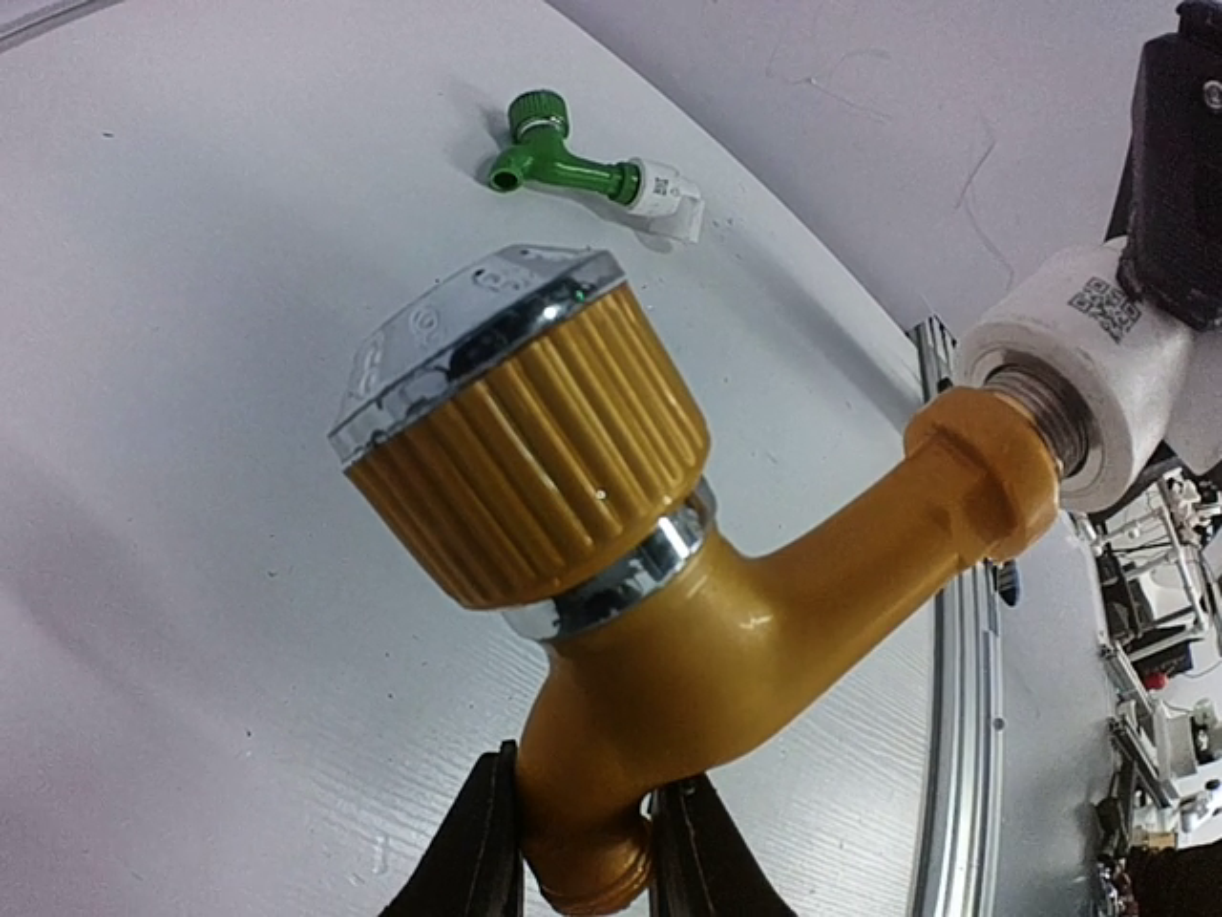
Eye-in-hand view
Q: Dragging a cursor across the photo from the right edge to the left edge, which would it pass first, the white fitting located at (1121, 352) or the ribbed knob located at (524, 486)?
A: the white fitting
Q: Suppose the green faucet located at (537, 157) and the white fitting were aligned directly in front of the lens, one behind the other. Which would hide the other, the green faucet or the white fitting?
A: the white fitting
Q: Would sliding the white fitting rightward in the image start closing the horizontal gap to the ribbed knob?
A: no
Q: With equal real widths, which would appear narrower in the image: the green faucet or the ribbed knob?
A: the green faucet
